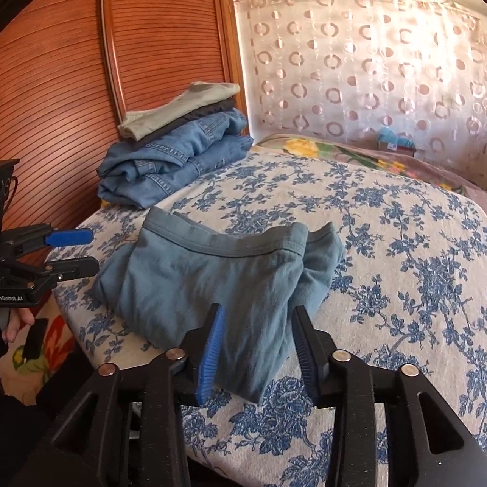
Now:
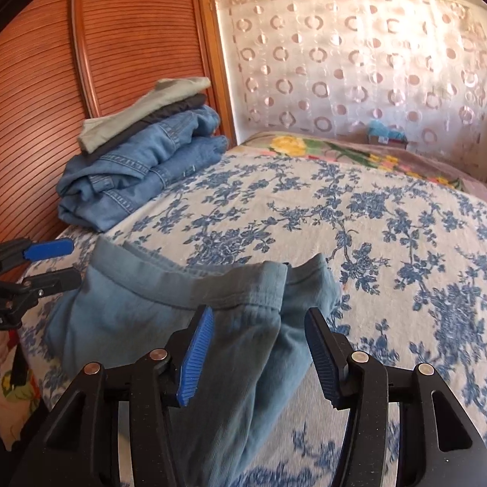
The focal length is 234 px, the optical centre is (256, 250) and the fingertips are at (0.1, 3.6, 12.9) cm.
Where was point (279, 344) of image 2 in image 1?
[302, 279]
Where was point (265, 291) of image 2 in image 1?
[293, 241]
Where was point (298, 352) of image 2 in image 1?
[316, 285]
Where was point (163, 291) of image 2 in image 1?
[212, 246]
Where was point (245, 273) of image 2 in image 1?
[278, 230]
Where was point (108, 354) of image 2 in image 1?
[164, 293]
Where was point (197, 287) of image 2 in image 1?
[240, 243]
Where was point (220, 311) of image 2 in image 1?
[260, 256]
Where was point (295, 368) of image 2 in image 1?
[314, 294]
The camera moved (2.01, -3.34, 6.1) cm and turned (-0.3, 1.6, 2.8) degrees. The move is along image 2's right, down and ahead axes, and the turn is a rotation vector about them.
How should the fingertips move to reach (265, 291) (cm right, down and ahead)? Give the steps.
Match in image 1: (293, 241)
Lens distortion: small
Without the rotation = (293, 241) rotated by (0.3, -1.6, -2.8) degrees = (286, 238)
Shift in y = 238 - 291 = -53 px
Pixels from centre = 238 - 250 = -12 px
Depth = (focal length * move down - pixels from centre * move ahead) / shift = (234 * (-3.34) - (-12) * 6.1) / (-53) = (-781.56 - (-73.2)) / (-53) = -708.36 / (-53) = 13.4 cm
Right of the camera = (x - centre x) * depth / focal length = (265 - 256) * 13.4 / 234 = 0.5 cm
Down from the camera = (y - centre y) * depth / focal length = (291 - 250) * 13.4 / 234 = 2.3 cm
From the fingertips = (right, down, depth) - fingertips = (0.5, 2.3, 13.4) - (0.1, 3.6, 12.9) = (0.4, -1.3, 0.5) cm
Between the fingers? maybe
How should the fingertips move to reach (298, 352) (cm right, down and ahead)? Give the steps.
Match in image 1: (316, 285)
Lens distortion: too large to triangulate
Estimated depth: about 12.2 cm
Right of the camera: about 2.4 cm
Down from the camera: about 5.8 cm
From the fingertips = (right, down, depth) - fingertips = (2.4, 5.8, 12.2) - (0.1, 3.6, 12.9) = (2.3, 2.2, -0.7) cm
Between the fingers? no
